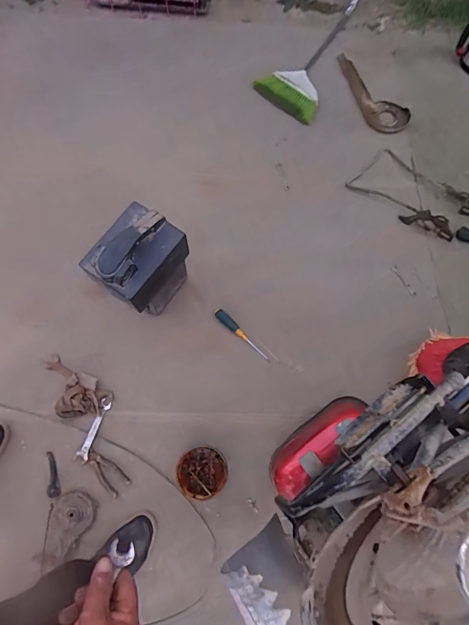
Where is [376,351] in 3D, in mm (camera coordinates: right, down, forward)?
(432, 119, 1122)

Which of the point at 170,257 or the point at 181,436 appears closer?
the point at 170,257

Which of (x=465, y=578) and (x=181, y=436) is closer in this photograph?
(x=465, y=578)

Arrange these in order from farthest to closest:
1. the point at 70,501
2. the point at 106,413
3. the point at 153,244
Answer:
the point at 106,413, the point at 70,501, the point at 153,244

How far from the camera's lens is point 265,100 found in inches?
50.60

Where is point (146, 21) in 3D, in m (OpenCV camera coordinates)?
(-0.336, -1.106, 1.404)

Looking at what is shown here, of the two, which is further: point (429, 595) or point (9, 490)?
point (9, 490)

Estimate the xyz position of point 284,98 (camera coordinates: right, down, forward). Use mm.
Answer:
(173, -742, 1279)

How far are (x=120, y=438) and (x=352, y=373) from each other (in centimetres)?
70.1

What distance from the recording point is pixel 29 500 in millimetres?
954

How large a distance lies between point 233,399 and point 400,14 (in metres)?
1.567

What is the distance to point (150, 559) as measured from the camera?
918 mm

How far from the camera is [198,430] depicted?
1.053 m

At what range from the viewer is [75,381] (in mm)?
1056

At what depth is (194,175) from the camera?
1.372 m

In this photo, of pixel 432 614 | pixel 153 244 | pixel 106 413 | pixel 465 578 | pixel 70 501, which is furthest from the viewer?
pixel 106 413

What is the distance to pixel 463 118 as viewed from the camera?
4.255ft

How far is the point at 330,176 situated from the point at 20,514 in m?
1.360

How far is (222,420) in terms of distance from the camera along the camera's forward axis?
1064 mm

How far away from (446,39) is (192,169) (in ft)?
3.554

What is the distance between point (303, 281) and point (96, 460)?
2.640 ft

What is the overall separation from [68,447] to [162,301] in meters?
0.472

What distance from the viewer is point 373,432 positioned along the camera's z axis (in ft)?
1.778
